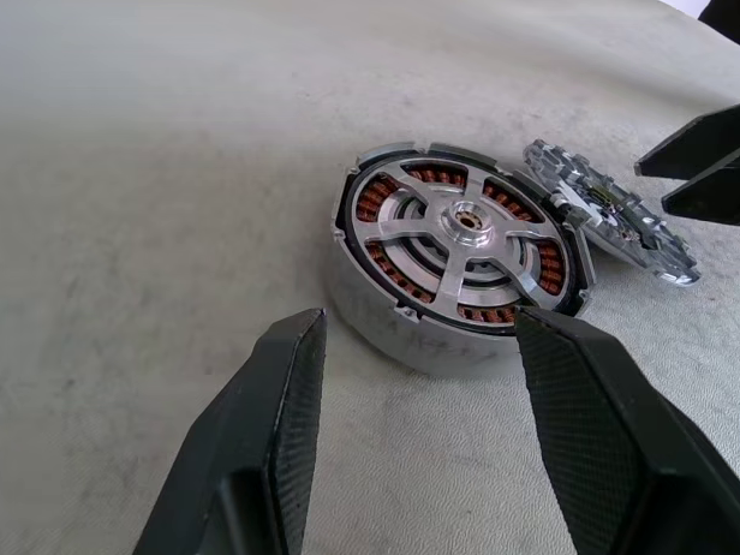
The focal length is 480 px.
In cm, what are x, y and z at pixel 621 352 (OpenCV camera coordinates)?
(3.9, 1.2, 7.3)

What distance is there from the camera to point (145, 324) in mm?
136

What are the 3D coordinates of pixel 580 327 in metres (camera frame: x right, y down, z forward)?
(0.037, 0.009, 0.082)

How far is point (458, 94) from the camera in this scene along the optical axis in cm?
28.8

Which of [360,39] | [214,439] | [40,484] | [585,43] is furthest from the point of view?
[585,43]

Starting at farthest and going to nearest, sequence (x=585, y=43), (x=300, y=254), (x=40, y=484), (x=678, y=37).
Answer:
(x=678, y=37)
(x=585, y=43)
(x=300, y=254)
(x=40, y=484)

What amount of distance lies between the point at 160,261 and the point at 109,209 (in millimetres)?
31

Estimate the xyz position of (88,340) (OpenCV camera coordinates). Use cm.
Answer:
(-7.8, 1.8, 12.9)

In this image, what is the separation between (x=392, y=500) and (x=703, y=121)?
7.34 inches

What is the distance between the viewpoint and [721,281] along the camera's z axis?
0.730 ft

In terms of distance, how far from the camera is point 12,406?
0.370ft

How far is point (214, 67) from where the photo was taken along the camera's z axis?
0.798ft

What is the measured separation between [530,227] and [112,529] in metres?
0.154

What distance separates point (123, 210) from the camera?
0.165 m

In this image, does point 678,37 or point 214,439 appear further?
point 678,37

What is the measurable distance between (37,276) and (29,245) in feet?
0.047

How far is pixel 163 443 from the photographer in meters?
0.115

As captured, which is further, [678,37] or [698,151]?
[678,37]

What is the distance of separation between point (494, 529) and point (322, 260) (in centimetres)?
10.0

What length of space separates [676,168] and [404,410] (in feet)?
0.513

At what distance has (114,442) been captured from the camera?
0.112 meters

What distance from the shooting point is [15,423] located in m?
0.110

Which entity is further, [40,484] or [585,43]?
[585,43]
